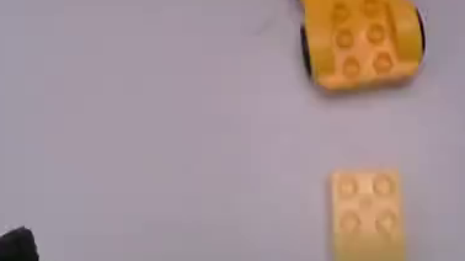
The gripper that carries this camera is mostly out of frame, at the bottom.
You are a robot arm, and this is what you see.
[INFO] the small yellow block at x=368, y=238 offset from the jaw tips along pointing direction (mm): 98
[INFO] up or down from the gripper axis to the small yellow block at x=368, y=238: down
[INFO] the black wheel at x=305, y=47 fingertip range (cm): 16
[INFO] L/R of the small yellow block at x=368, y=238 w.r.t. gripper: right
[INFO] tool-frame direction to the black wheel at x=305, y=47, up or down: down
